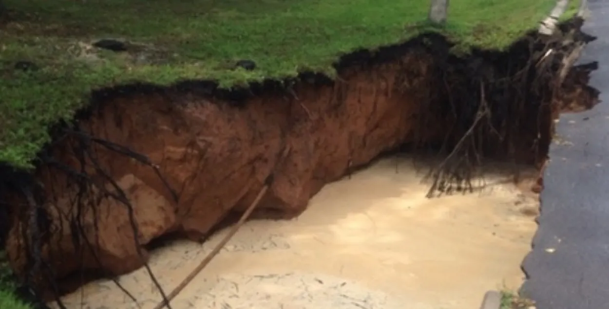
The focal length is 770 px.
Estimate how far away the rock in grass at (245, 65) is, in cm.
727.7
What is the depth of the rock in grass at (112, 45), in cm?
740.2
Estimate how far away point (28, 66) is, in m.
6.316
